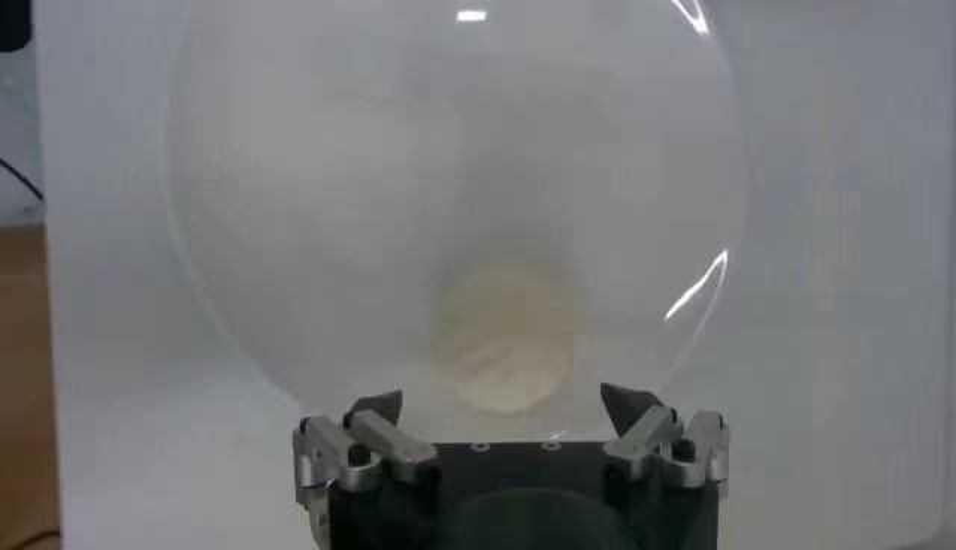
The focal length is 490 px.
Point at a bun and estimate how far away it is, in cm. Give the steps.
Pixel: (505, 337)
Endpoints: (507, 260), (507, 413)
Size in pixels = 413 - 260 = 153 px
Real size ≈ 8.8 cm
Depth = focal length × real size / size in pixels = 490 × 8.8 / 153 = 28.2 cm
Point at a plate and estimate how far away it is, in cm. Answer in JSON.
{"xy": [299, 224], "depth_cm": 25.1}
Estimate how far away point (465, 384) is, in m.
0.28
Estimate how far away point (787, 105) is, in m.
0.33
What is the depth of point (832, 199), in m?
0.34
